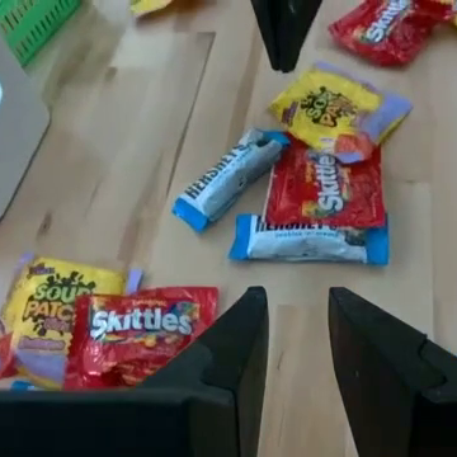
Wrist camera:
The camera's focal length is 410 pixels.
how far in front of the tool tip is the red packet near (142,333), along the approach
[m] roughly 0.097 m
What lateral and vertical jog brings the TCP onto the line toward the red packet near (142,333) (m)? left 0.076 m, down 0.074 m
